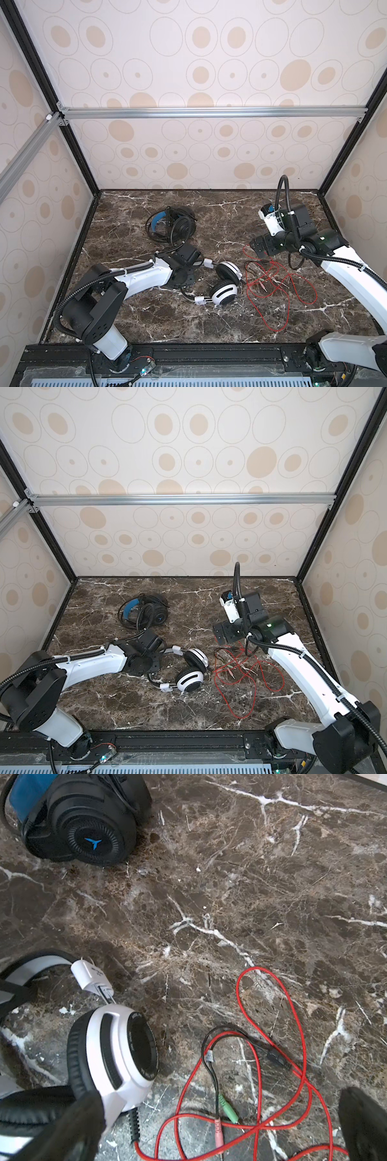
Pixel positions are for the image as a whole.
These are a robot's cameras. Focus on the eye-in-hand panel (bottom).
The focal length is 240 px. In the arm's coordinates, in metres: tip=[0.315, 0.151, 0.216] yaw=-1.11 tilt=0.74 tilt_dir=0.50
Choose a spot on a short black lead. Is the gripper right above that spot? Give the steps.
Short black lead: at (210, 1048)
Where the gripper would land: (226, 1056)
Gap right in the picture ≈ -0.017 m
Gap up in the picture ≈ 0.009 m
Picture right, in the arm's axes = (cos(yaw), sin(yaw)) = (cos(-1.11), sin(-1.11)) = (0.445, -0.896)
Picture up, in the arm's axes = (-sin(yaw), cos(yaw)) = (0.896, 0.445)
Move = gap right · picture right + gap up · picture up = -0.017 · (0.445, -0.896) + 0.009 · (0.896, 0.445) = (0.000, 0.019) m
New position = tip + move = (0.315, 0.151) + (0.000, 0.019) = (0.315, 0.170) m
Distance to move = √(0.000² + 0.019²) = 0.019 m
Lined up (within 0.02 m)? 0.019 < 0.02, so yes
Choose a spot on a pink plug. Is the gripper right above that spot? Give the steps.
Pink plug: at (218, 1134)
Where the gripper would land: (226, 1056)
Gap right in the picture ≈ -0.009 m
Gap up in the picture ≈ -0.074 m
Picture right, in the arm's axes = (cos(yaw), sin(yaw)) = (cos(-1.11), sin(-1.11)) = (0.445, -0.896)
Picture up, in the arm's axes = (-sin(yaw), cos(yaw)) = (0.896, 0.445)
Move = gap right · picture right + gap up · picture up = -0.009 · (0.445, -0.896) + (-0.074) · (0.896, 0.445) = (-0.070, -0.025) m
New position = tip + move = (0.315, 0.151) + (-0.070, -0.025) = (0.245, 0.126) m
Distance to move = √((-0.070)² + (-0.025)²) = 0.074 m
Lined up (within 0.02 m)? 0.074 ≥ 0.02, so no
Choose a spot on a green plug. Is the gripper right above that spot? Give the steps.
Green plug: at (228, 1110)
Where the gripper would land: (226, 1056)
Gap right in the picture ≈ 0.002 m
Gap up in the picture ≈ -0.052 m
Picture right, in the arm's axes = (cos(yaw), sin(yaw)) = (cos(-1.11), sin(-1.11)) = (0.445, -0.896)
Picture up, in the arm's axes = (-sin(yaw), cos(yaw)) = (0.896, 0.445)
Move = gap right · picture right + gap up · picture up = 0.002 · (0.445, -0.896) + (-0.052) · (0.896, 0.445) = (-0.046, -0.025) m
New position = tip + move = (0.315, 0.151) + (-0.046, -0.025) = (0.269, 0.126) m
Distance to move = √((-0.046)² + (-0.025)²) = 0.052 m
Lined up (within 0.02 m)? 0.052 ≥ 0.02, so no
